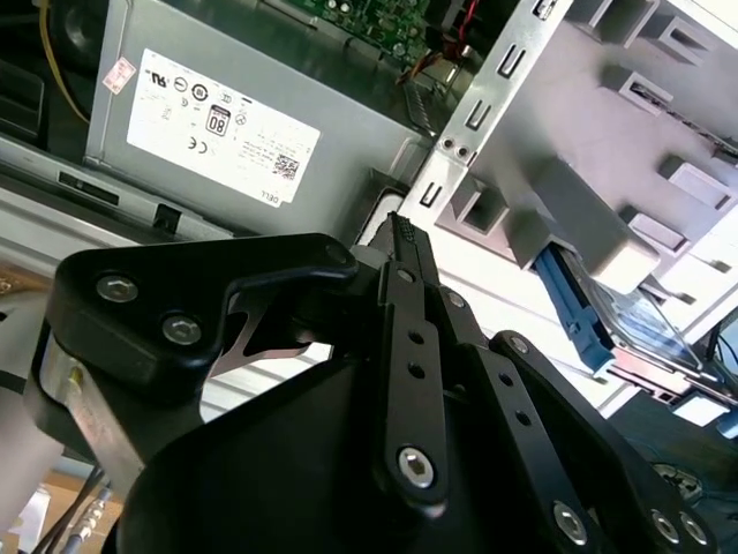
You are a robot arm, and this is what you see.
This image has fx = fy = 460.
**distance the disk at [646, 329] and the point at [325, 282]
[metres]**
0.269

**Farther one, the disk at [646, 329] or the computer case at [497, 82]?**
disk

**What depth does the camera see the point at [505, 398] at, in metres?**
0.090

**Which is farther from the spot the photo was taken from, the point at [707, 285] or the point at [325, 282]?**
point at [707, 285]

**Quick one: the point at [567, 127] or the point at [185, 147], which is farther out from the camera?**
point at [567, 127]

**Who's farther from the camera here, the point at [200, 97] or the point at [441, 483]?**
point at [200, 97]

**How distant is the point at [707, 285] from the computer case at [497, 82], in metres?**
0.369

